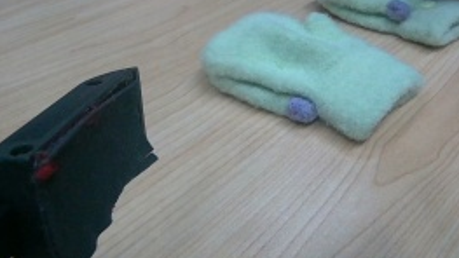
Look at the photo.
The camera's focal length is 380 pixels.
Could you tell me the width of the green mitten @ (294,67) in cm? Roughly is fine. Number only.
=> 11
